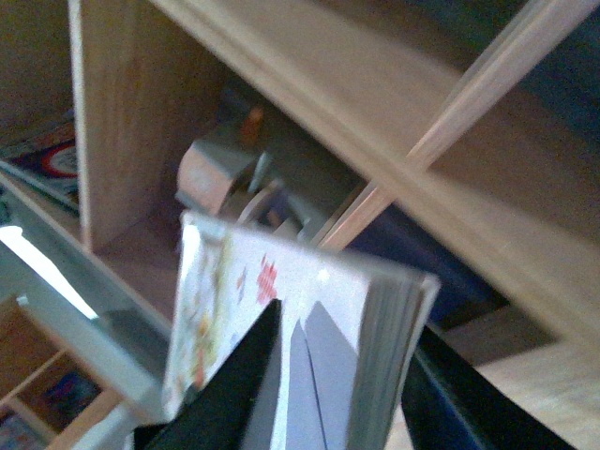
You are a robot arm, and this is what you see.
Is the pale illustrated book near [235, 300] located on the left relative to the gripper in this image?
yes
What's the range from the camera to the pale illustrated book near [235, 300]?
The depth is 0.165m.
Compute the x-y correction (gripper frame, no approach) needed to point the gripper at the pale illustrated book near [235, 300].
It's 0.037m left and 0.040m down in the gripper's frame.
